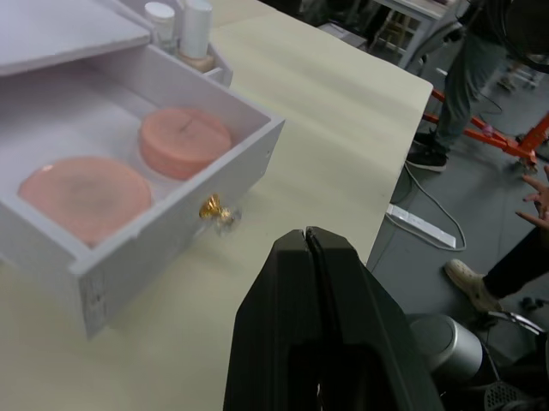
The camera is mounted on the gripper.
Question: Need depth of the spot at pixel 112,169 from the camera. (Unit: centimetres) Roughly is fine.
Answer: 17

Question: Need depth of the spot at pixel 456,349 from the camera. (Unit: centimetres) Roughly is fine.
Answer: 36

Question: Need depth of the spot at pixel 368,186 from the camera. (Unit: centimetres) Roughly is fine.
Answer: 38

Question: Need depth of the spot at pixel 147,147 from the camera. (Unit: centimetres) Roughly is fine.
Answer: 20

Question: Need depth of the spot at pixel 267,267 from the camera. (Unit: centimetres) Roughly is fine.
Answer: 7

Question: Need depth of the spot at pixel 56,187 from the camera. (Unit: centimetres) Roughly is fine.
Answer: 16

